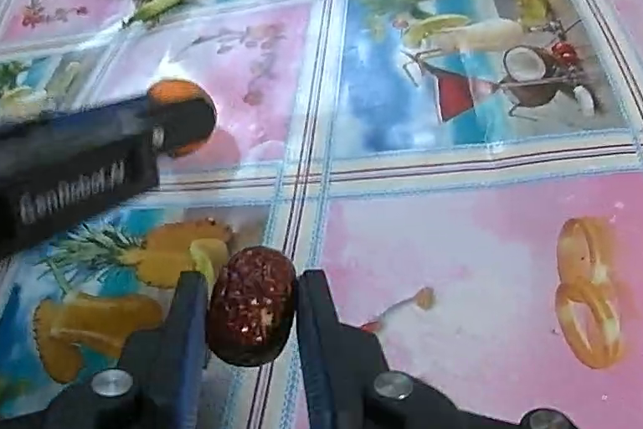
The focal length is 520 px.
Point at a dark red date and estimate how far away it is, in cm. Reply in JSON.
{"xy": [251, 308], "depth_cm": 11.2}
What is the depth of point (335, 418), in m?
0.074
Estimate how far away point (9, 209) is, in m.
0.099
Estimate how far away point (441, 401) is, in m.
0.072
